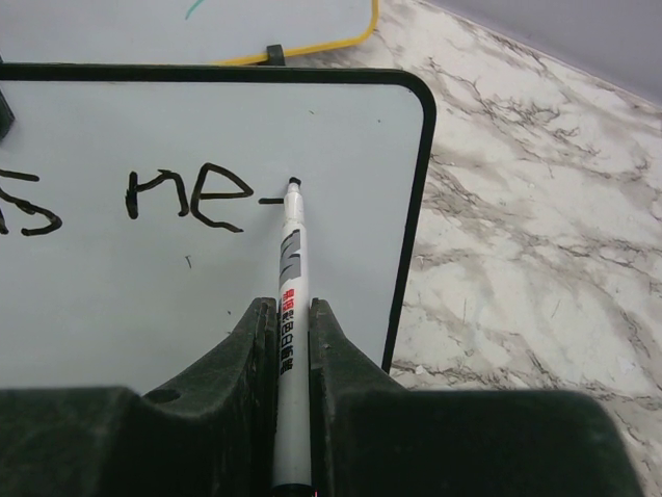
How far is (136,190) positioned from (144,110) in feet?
0.109

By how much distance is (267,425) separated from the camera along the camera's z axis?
10.3cm

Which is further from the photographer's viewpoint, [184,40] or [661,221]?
[661,221]

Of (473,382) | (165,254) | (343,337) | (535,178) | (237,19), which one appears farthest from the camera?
(535,178)

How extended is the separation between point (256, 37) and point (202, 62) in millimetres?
52

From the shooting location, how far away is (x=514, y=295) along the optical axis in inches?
14.95

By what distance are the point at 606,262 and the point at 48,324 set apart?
0.435m

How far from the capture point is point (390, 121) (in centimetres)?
18.8

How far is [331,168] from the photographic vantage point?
19.4cm

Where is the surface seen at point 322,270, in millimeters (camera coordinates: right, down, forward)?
(-4, 11, 221)

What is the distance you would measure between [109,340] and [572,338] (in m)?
0.346

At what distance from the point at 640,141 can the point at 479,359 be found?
1.062ft

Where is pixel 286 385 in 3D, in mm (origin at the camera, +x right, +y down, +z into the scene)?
(-11, 33, 108)

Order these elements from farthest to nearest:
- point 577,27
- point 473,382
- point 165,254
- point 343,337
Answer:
point 577,27 → point 473,382 → point 165,254 → point 343,337

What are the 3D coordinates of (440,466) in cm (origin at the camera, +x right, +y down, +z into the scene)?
(0.7, 1.5, 3.0)

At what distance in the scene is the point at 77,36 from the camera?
0.330 m

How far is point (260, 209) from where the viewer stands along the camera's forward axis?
7.74 inches

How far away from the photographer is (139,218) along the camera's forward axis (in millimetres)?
186

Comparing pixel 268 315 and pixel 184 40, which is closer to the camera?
pixel 268 315

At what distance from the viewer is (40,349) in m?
0.208

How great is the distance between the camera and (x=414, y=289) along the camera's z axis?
363 mm

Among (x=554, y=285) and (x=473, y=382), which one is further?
(x=554, y=285)
